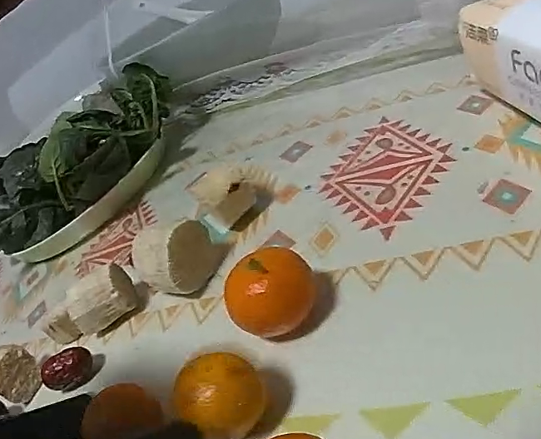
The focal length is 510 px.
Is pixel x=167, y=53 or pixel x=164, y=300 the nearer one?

pixel x=164, y=300

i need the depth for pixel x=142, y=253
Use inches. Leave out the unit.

9.6

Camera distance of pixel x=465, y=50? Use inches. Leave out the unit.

10.2

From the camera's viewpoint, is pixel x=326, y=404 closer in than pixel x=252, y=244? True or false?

True.

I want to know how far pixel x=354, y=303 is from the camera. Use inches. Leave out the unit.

7.8

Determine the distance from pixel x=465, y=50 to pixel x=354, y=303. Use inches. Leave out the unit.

6.3

